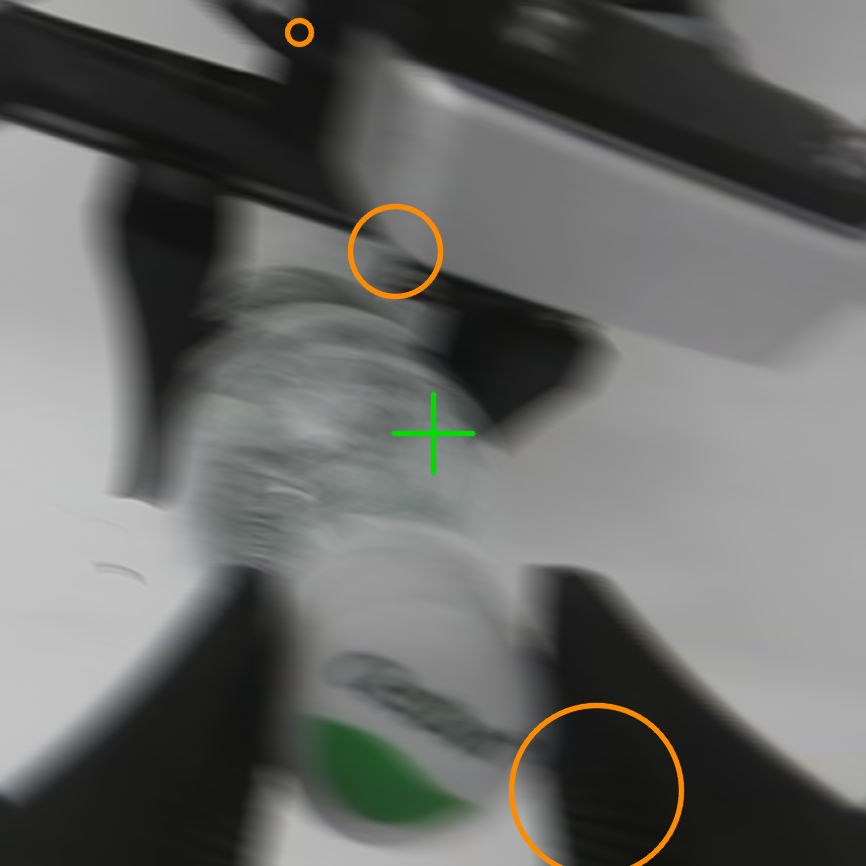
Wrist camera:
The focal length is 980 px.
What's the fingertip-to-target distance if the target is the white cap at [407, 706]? 18 millimetres
